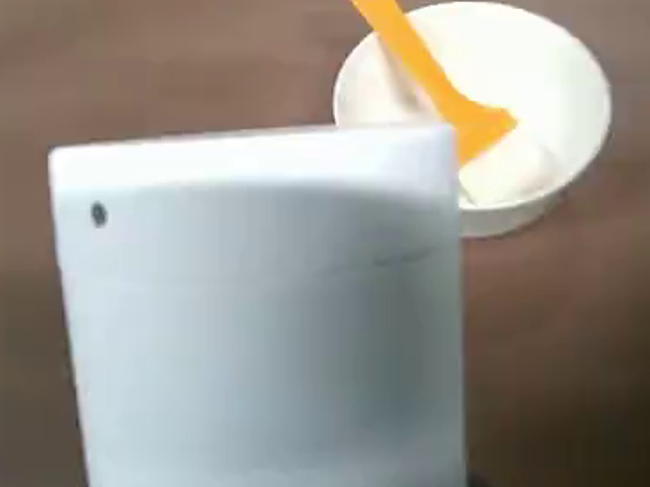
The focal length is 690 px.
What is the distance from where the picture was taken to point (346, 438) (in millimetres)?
88

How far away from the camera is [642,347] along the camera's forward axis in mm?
278

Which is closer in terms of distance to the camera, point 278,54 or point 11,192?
point 11,192

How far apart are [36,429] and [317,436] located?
0.801 ft

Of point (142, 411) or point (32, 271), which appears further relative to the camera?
point (32, 271)

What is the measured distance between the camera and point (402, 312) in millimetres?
88

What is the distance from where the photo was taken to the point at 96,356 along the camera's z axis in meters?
0.09

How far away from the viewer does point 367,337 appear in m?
0.09

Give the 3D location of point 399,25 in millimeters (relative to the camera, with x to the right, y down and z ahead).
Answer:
(35, -101, 315)

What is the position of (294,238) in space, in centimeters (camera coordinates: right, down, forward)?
(-0.3, -0.1, 8.1)

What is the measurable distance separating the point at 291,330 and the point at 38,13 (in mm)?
414

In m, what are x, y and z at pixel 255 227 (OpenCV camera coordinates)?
(-0.008, -0.002, 0.081)

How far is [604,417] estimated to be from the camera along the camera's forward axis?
0.875 feet

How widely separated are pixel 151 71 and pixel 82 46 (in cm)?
5.2

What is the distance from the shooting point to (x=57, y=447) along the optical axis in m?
0.29

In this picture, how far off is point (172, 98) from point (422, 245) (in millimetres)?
316

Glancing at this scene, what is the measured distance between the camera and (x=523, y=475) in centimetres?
26.0

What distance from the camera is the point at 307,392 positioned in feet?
0.28

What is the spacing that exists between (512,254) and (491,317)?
0.03 metres

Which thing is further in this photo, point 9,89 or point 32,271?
point 9,89

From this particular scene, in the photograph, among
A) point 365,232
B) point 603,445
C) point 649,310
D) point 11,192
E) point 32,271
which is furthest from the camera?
point 11,192

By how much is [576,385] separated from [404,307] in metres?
0.21

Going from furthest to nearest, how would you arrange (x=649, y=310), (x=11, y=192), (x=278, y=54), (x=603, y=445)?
(x=278, y=54)
(x=11, y=192)
(x=649, y=310)
(x=603, y=445)
